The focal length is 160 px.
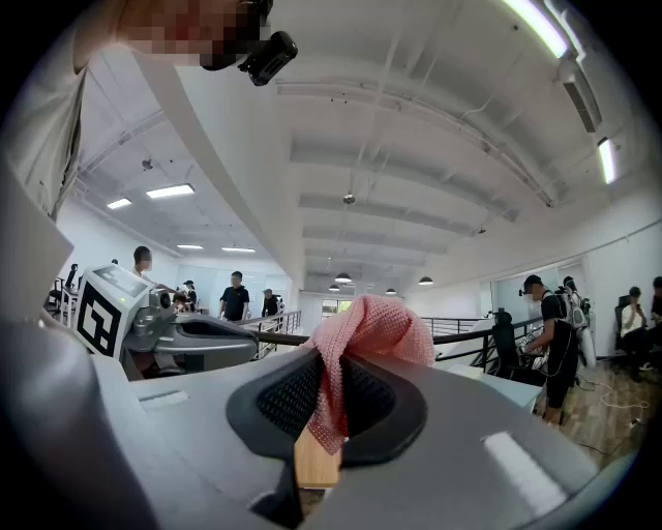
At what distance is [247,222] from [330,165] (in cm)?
170.6

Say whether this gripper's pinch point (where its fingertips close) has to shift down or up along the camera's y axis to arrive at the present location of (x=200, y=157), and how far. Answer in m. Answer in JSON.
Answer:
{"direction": "up", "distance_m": 0.883}

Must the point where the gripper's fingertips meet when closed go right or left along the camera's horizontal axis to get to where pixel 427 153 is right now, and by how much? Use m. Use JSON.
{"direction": "right", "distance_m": 1.659}

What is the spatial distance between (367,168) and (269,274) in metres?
5.044

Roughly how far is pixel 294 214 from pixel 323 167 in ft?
4.863

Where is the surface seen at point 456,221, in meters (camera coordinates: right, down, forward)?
(3.770, -1.437, 3.771)

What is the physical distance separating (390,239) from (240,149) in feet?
16.790

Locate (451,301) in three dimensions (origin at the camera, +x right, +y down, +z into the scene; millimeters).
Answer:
(4611, 1213, 4967)

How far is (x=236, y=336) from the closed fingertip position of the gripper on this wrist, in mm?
117

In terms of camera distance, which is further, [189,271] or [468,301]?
[189,271]

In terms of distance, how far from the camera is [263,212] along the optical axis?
1.914 metres

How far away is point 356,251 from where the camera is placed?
6167 mm

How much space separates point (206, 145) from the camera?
73.5 cm

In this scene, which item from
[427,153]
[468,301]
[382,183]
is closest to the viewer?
[427,153]

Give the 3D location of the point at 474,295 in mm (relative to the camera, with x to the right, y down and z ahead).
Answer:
(4801, 859, 4051)

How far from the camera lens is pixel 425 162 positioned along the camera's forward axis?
2.188 m

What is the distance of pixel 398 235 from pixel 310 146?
3989 millimetres

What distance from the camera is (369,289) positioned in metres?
7.274

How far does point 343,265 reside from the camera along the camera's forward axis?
708.5 cm

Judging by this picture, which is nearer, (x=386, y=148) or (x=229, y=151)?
(x=229, y=151)

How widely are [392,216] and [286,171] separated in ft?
9.383

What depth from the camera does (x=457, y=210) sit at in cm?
332.2

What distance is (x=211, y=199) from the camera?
348.6cm

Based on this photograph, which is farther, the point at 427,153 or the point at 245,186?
the point at 427,153

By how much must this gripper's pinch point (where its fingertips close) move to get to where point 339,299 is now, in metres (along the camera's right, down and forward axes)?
(0.488, 1.310, 6.872)

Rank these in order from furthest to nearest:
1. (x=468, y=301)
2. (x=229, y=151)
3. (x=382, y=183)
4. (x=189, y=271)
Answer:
(x=189, y=271) → (x=468, y=301) → (x=382, y=183) → (x=229, y=151)

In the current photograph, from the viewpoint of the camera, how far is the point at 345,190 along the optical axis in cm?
331.9
